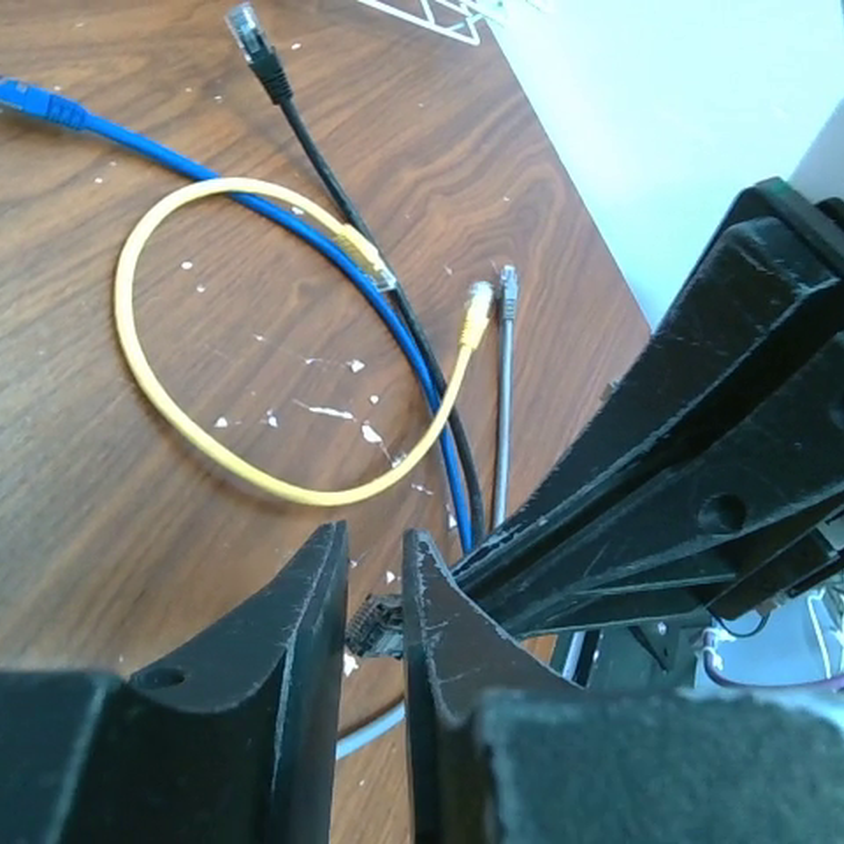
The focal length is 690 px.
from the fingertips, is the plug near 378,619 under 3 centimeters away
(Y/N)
Y
